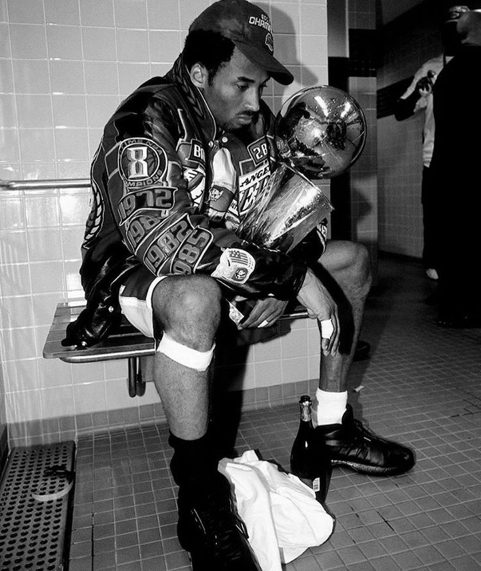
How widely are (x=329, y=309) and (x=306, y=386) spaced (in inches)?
38.6

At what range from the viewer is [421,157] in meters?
6.02

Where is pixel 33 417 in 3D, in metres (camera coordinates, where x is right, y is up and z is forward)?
(-0.79, -0.50, 2.00)

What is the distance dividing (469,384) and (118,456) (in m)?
1.54

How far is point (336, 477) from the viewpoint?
1.63 meters

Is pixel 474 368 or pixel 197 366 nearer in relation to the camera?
pixel 197 366

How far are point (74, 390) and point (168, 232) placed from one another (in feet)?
3.49

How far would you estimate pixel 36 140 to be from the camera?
6.13ft

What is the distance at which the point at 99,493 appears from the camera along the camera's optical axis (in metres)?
1.63

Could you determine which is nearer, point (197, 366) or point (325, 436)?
point (197, 366)

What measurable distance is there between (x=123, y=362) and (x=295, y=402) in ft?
2.48

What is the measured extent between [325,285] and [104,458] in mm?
978

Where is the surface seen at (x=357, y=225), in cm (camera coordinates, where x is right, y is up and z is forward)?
(101, 52, 457)

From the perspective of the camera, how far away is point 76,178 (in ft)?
6.31

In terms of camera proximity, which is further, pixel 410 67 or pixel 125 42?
pixel 410 67

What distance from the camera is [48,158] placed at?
1888mm

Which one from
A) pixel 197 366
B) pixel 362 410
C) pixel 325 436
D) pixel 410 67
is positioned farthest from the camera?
pixel 410 67

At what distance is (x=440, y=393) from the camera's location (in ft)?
7.39

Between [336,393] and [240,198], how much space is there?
0.70m

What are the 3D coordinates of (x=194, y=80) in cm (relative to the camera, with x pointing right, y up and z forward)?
(-13, 59, 152)

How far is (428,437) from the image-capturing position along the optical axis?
1870mm

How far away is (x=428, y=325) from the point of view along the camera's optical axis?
3314 millimetres

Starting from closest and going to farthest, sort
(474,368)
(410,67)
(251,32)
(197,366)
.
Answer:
(197,366), (251,32), (474,368), (410,67)
